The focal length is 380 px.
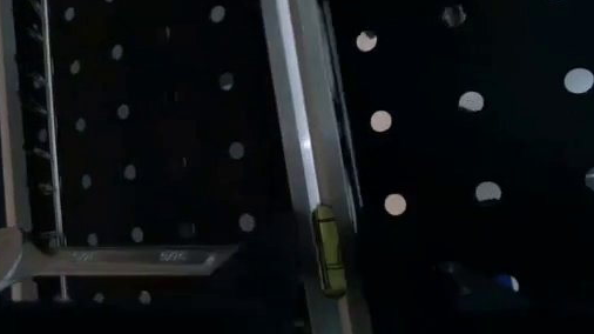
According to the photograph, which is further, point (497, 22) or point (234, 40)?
point (234, 40)

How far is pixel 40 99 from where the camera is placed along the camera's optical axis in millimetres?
217

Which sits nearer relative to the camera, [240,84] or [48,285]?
[240,84]

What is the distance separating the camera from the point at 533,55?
127 millimetres

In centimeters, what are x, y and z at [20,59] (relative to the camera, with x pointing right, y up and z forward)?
(-16.8, 6.5, 22.1)

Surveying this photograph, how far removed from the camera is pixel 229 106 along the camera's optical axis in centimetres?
17.1

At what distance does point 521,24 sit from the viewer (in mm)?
127

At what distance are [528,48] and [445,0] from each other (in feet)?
0.107

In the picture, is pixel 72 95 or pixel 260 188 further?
pixel 72 95

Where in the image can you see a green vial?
(328,253)

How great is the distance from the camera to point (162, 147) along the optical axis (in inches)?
7.30

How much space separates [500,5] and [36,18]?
244mm

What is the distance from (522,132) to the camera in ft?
0.425

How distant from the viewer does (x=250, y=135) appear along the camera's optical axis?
0.549 feet

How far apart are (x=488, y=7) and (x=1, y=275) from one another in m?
0.205

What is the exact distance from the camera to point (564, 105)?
125 millimetres

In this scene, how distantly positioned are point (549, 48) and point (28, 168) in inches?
10.33

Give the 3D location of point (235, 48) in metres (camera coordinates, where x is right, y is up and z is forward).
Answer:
(-0.028, 0.053, 0.169)
